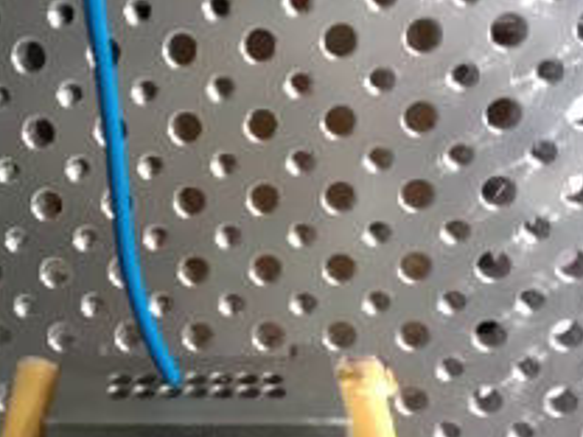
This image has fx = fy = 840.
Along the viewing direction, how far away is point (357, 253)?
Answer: 9.2 inches
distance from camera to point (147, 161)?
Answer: 9.0 inches
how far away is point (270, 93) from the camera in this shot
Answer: 8.7 inches
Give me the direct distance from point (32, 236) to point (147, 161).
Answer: 1.5 inches
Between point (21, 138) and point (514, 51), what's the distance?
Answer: 5.1 inches
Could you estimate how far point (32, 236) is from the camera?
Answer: 9.1 inches
